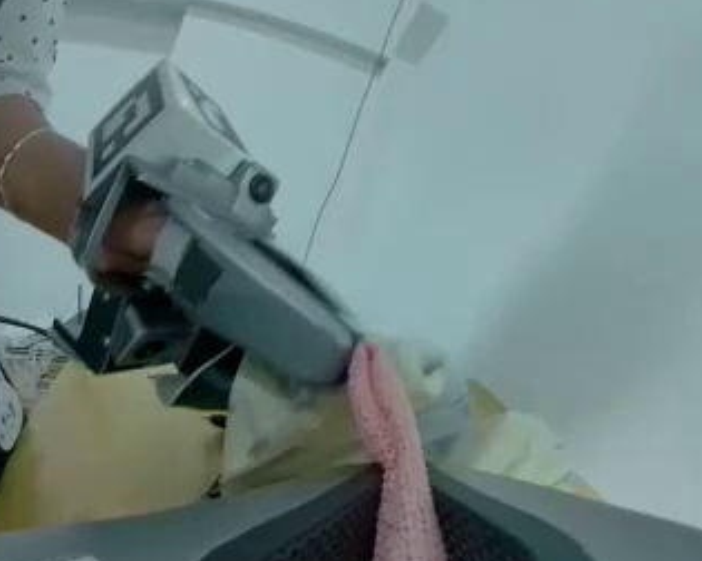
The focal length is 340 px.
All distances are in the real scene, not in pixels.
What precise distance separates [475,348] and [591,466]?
28.5cm

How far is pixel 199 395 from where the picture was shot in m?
0.19

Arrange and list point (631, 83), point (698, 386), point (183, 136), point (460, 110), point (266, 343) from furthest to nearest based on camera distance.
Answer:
point (460, 110) > point (631, 83) > point (698, 386) > point (183, 136) > point (266, 343)

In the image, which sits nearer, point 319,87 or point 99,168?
point 99,168

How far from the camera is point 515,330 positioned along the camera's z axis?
49.1cm

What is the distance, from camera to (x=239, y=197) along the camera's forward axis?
188 mm

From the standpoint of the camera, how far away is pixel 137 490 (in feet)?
0.73

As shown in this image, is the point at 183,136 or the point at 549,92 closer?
the point at 183,136

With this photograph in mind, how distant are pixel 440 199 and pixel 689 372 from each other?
60.9 cm

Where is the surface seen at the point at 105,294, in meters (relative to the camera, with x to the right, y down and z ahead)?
(-0.132, 0.006, 0.164)

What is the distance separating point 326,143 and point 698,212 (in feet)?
3.42

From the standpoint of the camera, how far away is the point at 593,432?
329 mm

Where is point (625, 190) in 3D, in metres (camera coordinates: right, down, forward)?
(0.348, -0.123, 0.342)

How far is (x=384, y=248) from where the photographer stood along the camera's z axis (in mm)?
969

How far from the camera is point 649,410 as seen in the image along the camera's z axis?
269 mm

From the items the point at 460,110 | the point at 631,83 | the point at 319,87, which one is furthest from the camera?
the point at 319,87

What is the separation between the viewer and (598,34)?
390 millimetres

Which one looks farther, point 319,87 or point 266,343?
point 319,87

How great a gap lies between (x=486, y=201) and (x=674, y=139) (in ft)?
1.15

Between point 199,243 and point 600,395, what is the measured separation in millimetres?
447

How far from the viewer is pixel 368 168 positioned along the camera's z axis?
1.16 meters

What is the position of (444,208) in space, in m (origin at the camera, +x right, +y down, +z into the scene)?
(0.209, -0.166, 0.732)

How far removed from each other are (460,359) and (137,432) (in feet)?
1.71
